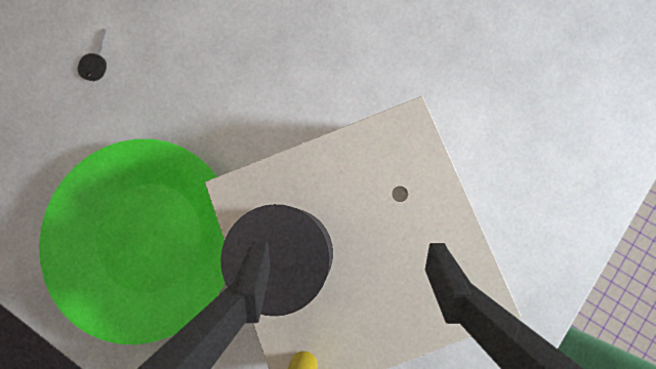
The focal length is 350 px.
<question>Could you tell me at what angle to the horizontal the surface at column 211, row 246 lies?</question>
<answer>28 deg</answer>
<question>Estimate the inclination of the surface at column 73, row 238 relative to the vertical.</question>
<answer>62 deg</answer>
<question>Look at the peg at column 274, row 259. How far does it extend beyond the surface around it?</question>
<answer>0.037 meters</answer>
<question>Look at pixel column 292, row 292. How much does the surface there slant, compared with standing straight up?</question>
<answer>90 deg</answer>
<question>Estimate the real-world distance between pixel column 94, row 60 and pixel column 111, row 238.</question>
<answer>0.156 meters</answer>
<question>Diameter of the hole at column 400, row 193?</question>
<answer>0.010 meters</answer>
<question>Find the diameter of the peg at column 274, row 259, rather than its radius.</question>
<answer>0.053 meters</answer>
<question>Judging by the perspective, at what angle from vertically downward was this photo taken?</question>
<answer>8 deg</answer>
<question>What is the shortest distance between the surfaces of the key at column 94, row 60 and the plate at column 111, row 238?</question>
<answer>0.072 meters</answer>
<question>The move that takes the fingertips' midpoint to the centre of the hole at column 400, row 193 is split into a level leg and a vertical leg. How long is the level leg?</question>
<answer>0.042 meters</answer>
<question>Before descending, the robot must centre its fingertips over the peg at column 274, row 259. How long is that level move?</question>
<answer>0.036 meters</answer>
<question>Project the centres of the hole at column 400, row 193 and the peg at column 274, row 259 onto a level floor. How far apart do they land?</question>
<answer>0.074 meters</answer>
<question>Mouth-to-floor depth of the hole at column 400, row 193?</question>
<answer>0.007 meters</answer>
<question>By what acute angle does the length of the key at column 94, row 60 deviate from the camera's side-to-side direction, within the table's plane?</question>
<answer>76 deg</answer>
